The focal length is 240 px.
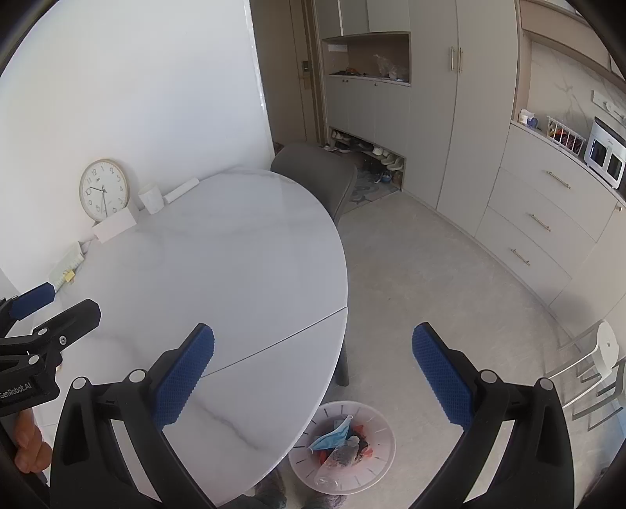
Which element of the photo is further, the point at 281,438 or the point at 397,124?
the point at 397,124

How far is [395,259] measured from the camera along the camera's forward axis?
1.487 meters

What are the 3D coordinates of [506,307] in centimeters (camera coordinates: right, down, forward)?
(121.4, 30.7, 112.5)

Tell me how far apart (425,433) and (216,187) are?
4.427 feet

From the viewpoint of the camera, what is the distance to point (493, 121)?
943 millimetres

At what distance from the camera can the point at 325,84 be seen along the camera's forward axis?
2154mm

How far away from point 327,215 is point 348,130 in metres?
2.091

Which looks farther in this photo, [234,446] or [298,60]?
[298,60]

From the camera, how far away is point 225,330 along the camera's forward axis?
428 mm

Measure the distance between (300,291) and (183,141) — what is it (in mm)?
761

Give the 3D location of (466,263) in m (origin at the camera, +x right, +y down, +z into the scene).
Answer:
(1.052, 0.034, 1.402)

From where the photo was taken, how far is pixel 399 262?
1.468 meters

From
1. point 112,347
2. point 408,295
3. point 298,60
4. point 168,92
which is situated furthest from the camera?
point 298,60

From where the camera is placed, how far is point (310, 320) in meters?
0.431

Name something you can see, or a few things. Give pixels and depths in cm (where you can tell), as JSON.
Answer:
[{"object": "blue face mask", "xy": [333, 433], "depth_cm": 52.7}, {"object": "white slatted waste bin", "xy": [375, 475]}, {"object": "clear plastic bottle", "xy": [337, 458]}]

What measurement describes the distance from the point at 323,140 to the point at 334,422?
2.899m

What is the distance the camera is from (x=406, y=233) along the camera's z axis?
164.5 centimetres

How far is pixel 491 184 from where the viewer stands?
117.5 cm
